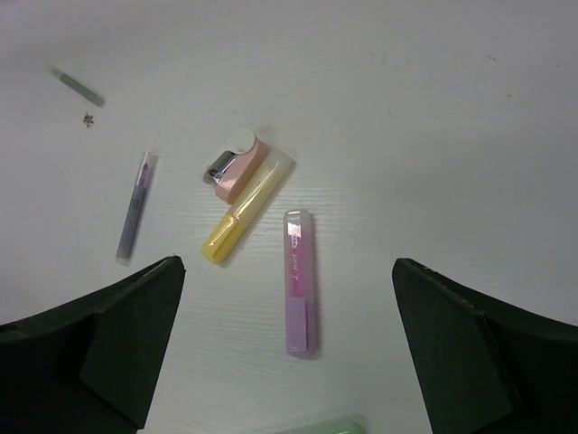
Tell me the distance from the camera to the pink highlighter at [300, 280].
[A] 28 cm
[B] 59 cm
[C] 256 cm
[D] 123 cm

A

Tell me the distance from the camera to the surface at [108, 62].
[A] 44 cm
[B] 87 cm

A

Tell me the distance from the camera to the table at [452, 108].
[A] 29 cm
[B] 19 cm

A

Tell me the distance from the camera to the surface at [532, 243].
[A] 25 cm
[B] 14 cm

A

Tell me the distance from the camera to the surface at [336, 15].
[A] 35 cm
[B] 21 cm

A

Tell me the distance from the camera to the surface at [368, 115].
[A] 19 cm
[B] 31 cm
[C] 51 cm

B

